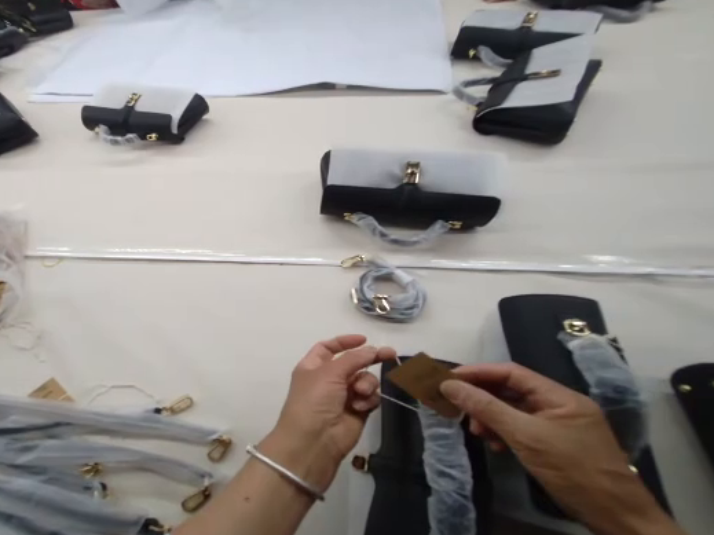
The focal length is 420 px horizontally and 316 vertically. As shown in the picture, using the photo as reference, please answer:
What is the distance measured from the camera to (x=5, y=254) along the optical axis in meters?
0.557

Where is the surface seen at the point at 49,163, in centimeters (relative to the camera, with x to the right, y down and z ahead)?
(-62.9, -28.4, 71.9)

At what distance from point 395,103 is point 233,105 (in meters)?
0.338

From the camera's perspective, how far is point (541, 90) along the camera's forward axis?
78.0cm

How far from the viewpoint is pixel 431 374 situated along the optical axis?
0.369m

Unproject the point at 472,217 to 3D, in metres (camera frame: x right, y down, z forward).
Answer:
(0.154, -0.100, 0.674)

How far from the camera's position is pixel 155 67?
0.897 m

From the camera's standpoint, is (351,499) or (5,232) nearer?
(351,499)

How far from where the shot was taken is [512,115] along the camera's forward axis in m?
0.795

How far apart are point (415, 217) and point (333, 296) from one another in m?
0.196

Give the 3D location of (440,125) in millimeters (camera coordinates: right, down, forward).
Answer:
(149, -353, 834)

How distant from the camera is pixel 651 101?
33.76 inches

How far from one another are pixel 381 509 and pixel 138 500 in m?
0.257

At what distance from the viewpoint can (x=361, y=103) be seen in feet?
2.882

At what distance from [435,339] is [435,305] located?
65mm

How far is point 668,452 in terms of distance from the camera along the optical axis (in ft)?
1.888

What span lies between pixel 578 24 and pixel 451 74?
0.815ft

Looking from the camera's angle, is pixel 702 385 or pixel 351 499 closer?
pixel 351 499

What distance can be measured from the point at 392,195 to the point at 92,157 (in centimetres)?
60.6

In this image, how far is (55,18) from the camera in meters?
1.033
